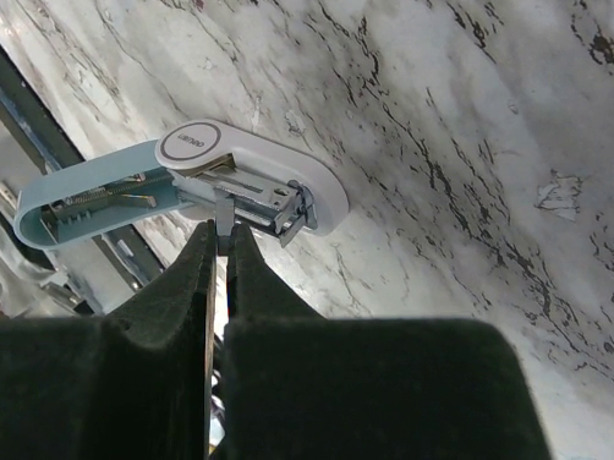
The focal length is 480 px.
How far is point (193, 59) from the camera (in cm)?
15.7
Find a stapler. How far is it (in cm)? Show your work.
Pixel: (210, 165)
Endpoints: (34, 181), (344, 192)
Apparent size = sqrt((344 - 34)^2 + (192 - 181)^2) = 310 px
Physical size ≈ 10.5 cm
Distance from the camera = focal length * physical size / apparent size = 480 * 10.5 / 310 = 16.3 cm
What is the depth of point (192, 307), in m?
0.082
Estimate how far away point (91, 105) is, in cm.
25.2
